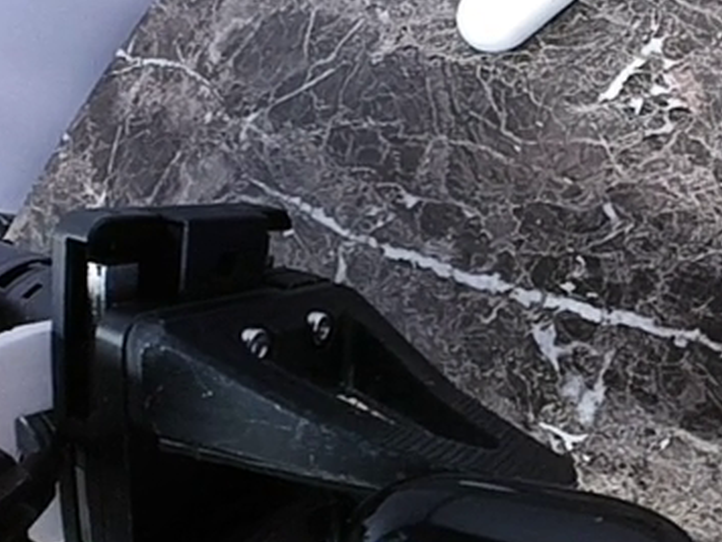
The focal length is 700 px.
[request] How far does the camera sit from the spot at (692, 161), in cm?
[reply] 24.0 centimetres
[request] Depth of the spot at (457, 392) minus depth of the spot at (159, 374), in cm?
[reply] 2.2 centimetres
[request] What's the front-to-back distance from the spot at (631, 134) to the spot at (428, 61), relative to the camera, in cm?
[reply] 7.6 centimetres
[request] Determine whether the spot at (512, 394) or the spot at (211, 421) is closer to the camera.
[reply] the spot at (211, 421)
